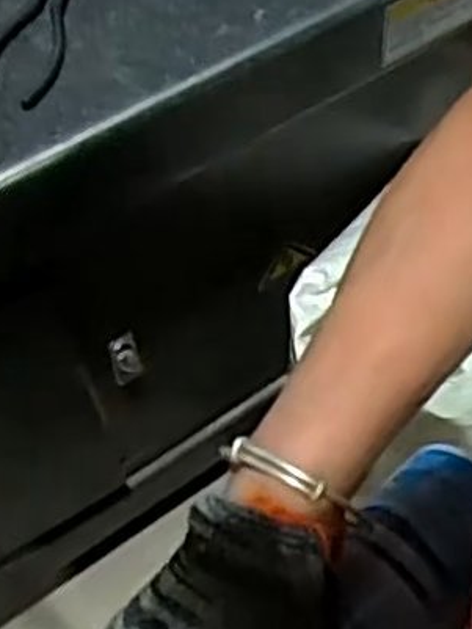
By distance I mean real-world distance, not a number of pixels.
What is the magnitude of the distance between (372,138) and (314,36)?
0.329 m

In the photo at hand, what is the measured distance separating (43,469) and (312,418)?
0.760m

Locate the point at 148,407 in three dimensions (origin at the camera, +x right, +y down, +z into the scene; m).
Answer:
(-0.093, 0.098, 1.123)

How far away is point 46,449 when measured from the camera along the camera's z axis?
1.056m

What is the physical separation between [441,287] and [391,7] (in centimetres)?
42.9

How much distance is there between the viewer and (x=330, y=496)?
1.205ft

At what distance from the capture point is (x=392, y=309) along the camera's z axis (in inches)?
14.67

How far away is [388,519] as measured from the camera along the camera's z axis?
0.432 metres

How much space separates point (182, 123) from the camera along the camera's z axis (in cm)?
71.3

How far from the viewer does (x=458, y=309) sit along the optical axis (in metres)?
0.371

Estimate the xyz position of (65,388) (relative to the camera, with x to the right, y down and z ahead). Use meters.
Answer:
(-0.160, 0.067, 0.991)

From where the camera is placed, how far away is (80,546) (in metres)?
1.320

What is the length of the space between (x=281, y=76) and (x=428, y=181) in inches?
15.19

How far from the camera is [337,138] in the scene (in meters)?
1.011

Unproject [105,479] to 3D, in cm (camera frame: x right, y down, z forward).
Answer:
(-14.6, 18.6, 120.7)

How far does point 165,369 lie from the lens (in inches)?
42.82
